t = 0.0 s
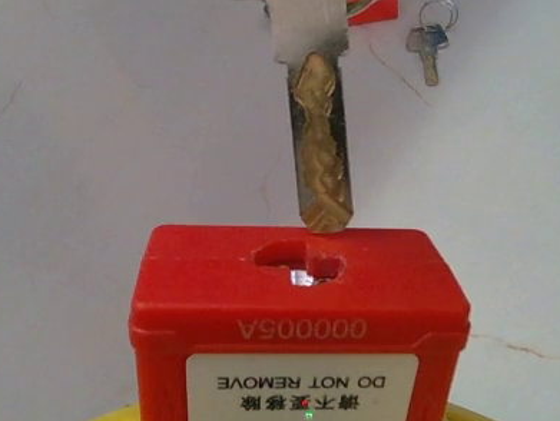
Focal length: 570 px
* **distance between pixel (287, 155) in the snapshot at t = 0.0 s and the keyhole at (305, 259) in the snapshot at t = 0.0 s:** 24.0cm
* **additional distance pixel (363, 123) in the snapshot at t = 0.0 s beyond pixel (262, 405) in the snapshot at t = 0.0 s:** 24.7cm
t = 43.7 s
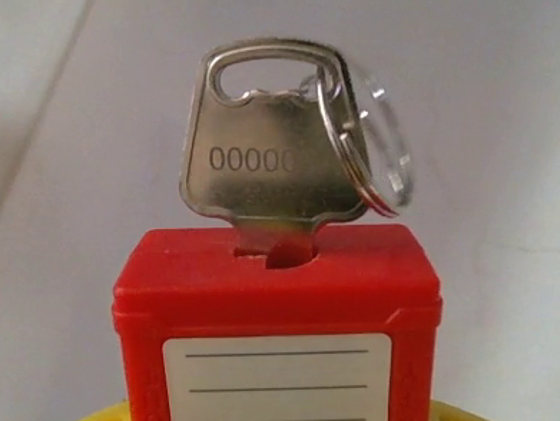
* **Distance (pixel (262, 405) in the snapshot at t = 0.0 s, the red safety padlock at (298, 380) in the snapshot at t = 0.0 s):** 0.5cm
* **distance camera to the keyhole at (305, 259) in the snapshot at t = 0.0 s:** 7.2cm
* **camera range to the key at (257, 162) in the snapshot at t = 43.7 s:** 7.2cm
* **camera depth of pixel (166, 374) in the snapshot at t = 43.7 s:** 6.6cm
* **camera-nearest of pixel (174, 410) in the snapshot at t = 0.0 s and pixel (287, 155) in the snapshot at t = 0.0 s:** Pixel (174, 410) in the snapshot at t = 0.0 s
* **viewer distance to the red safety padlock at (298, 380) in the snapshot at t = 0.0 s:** 6.3cm
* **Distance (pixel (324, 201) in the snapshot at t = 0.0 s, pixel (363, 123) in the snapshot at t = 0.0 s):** 24.4cm
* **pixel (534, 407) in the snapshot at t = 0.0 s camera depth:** 20.8cm
